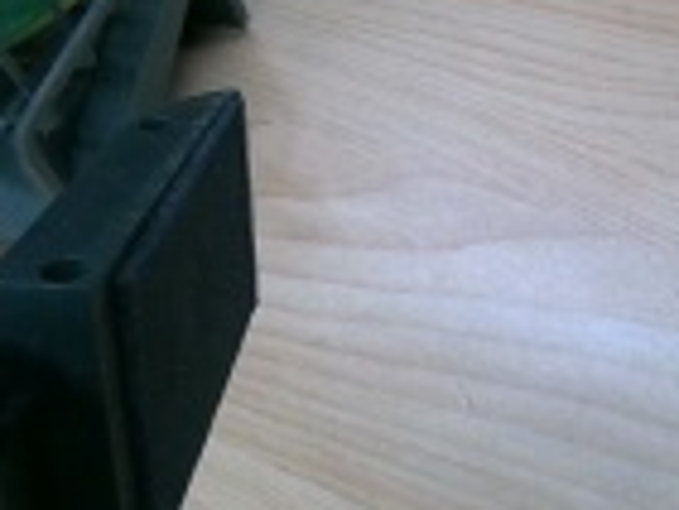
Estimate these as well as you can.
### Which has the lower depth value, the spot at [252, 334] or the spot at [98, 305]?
the spot at [98, 305]

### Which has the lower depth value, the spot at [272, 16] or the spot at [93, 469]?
the spot at [93, 469]

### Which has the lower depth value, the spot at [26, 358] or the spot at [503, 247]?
the spot at [26, 358]

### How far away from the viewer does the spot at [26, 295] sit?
approx. 7.3 cm

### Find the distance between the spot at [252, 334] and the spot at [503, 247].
approx. 6.7 cm

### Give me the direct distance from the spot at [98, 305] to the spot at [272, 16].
approx. 27.0 cm

